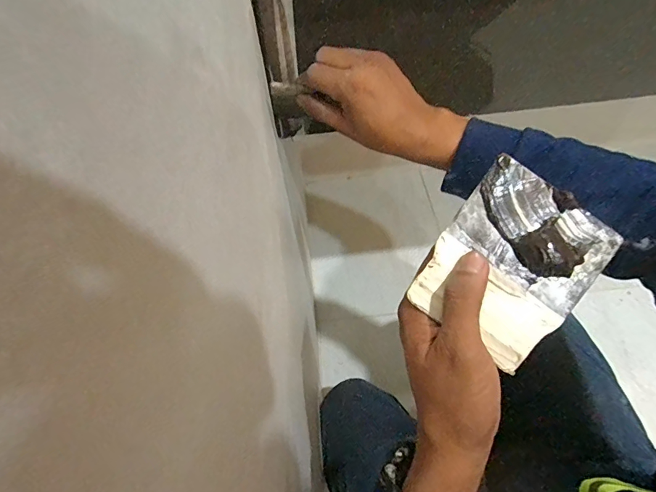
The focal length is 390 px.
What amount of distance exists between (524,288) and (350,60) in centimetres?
24.4

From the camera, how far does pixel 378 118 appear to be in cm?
36.2

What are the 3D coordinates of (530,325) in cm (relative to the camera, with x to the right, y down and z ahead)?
(12.4, 4.8, 24.0)

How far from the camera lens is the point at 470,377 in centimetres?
21.6

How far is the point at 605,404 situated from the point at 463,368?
15.40 inches

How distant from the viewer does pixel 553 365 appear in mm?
496

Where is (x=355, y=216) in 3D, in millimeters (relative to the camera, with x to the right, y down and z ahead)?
(84, -89, 1196)

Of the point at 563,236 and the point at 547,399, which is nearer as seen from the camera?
the point at 563,236

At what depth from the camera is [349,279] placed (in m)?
1.096

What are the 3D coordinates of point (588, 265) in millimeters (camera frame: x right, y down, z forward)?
(158, 12, 238)

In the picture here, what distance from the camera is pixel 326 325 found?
0.993m

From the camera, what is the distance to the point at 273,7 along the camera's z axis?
0.375m

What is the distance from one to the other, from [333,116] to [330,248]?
0.794 meters

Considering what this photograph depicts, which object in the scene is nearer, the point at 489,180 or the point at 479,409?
the point at 479,409

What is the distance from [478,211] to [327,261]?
0.859 metres

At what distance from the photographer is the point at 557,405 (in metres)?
0.479

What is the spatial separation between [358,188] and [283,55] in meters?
0.880

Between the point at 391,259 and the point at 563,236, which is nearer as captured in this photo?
the point at 563,236

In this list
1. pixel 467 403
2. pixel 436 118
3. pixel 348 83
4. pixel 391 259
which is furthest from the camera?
pixel 391 259

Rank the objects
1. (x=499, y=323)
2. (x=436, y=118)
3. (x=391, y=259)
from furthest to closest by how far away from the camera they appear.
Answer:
(x=391, y=259)
(x=436, y=118)
(x=499, y=323)

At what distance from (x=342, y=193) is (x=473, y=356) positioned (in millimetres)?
1104

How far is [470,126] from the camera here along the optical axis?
364 millimetres

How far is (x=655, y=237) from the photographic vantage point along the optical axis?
30.7 centimetres
